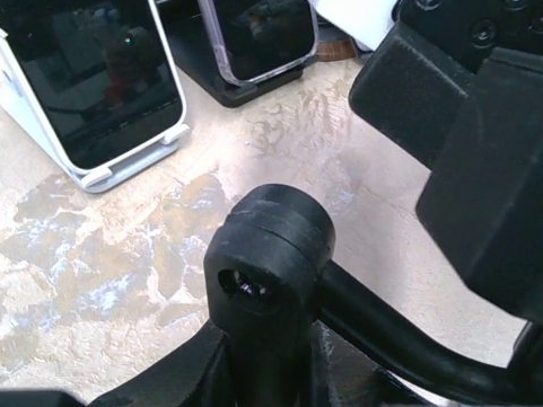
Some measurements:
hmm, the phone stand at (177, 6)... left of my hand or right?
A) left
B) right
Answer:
A)
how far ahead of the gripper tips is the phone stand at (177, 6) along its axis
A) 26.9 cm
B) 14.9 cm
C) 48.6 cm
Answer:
A)
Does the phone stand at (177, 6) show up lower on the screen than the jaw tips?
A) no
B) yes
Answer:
A)
